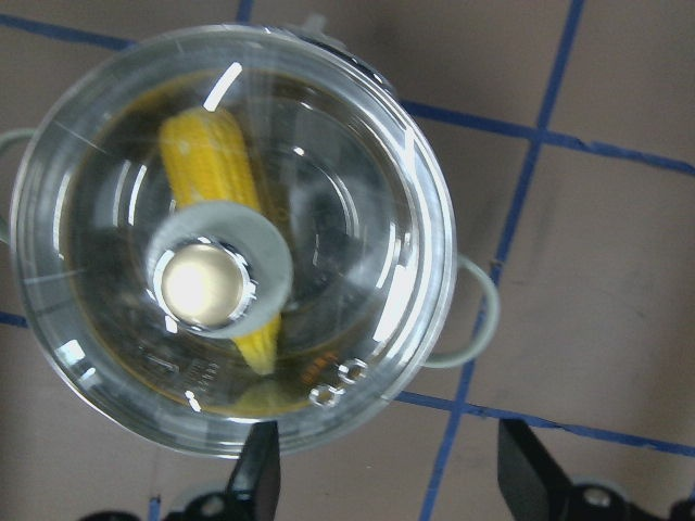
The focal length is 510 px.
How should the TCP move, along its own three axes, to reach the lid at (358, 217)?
0.2 inches to the left, 2.6 inches up and 8.0 inches forward
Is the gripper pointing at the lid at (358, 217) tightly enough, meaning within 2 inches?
No
